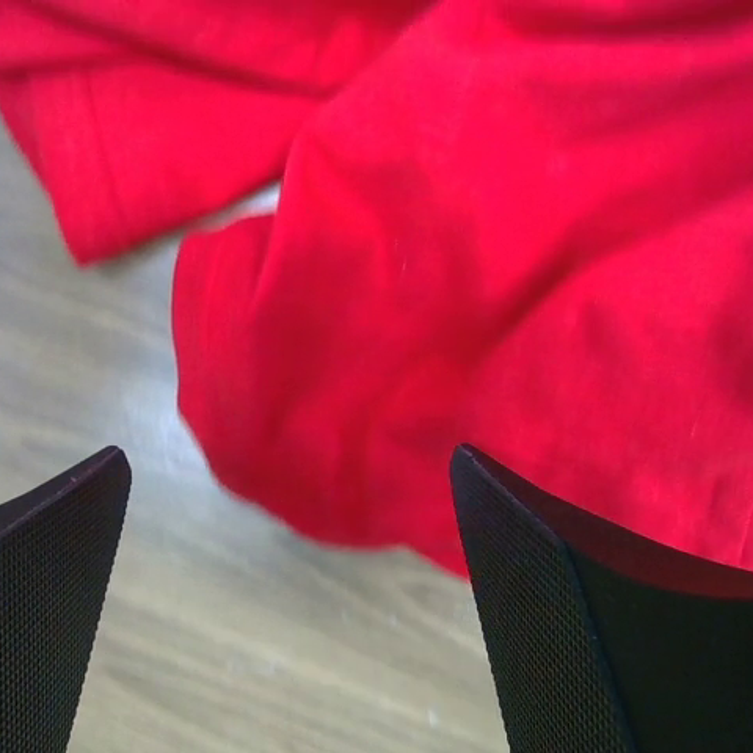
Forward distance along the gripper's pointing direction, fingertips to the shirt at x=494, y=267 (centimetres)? 4.1 centimetres
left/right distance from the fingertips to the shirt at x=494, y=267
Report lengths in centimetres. 5.3 centimetres to the right
